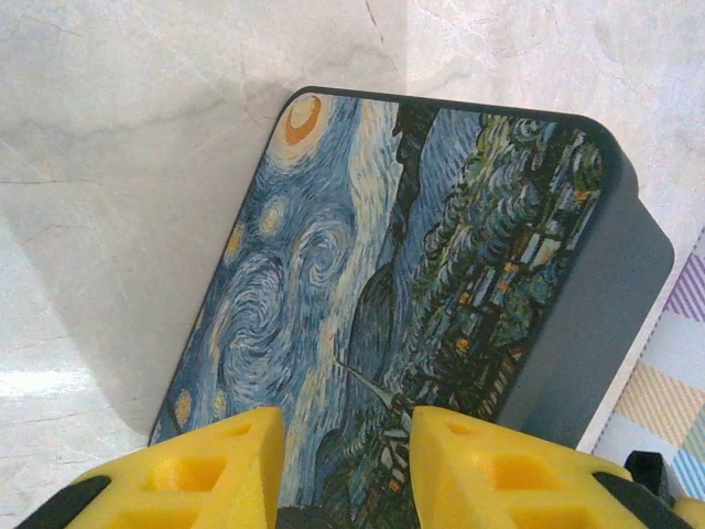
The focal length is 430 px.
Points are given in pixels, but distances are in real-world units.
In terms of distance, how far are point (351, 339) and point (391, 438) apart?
0.028 meters

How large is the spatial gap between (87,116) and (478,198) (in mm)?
122

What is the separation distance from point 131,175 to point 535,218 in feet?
0.427

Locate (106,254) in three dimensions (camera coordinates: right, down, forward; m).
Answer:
(-0.085, -0.004, 0.153)

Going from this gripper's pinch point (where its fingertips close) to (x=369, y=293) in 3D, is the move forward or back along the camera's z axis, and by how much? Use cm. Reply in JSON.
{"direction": "forward", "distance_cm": 2.3}

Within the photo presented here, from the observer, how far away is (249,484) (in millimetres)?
63

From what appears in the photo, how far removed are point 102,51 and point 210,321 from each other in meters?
0.099

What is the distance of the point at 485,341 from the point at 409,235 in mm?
34

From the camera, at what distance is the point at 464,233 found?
99mm

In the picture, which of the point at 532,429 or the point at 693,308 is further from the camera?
the point at 693,308

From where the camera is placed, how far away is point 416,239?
0.108 meters

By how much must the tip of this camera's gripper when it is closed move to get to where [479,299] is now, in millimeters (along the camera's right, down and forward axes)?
(28, -28, 0)

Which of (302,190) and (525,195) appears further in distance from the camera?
(302,190)

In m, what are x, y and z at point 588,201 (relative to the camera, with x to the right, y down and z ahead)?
(0.048, -0.013, 0.084)

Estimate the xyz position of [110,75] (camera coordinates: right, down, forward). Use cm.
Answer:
(-7.4, -6.0, 13.5)

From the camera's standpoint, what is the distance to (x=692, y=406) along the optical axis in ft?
1.967

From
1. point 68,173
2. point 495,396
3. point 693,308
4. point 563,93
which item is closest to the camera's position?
point 495,396

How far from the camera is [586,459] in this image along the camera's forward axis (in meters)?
0.067

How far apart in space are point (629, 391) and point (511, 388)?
0.721 metres

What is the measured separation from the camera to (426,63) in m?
0.205

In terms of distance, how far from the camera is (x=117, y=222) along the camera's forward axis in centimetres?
15.1

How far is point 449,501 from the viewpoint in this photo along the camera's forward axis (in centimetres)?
6.4

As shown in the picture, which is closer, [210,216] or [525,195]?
[525,195]

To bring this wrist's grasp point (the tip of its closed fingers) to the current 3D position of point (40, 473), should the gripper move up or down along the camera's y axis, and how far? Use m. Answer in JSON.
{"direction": "down", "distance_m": 0.046}

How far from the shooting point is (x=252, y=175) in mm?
175

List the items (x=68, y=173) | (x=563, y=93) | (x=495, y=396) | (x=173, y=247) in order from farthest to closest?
(x=563, y=93), (x=173, y=247), (x=68, y=173), (x=495, y=396)

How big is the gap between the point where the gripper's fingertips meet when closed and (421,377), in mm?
20
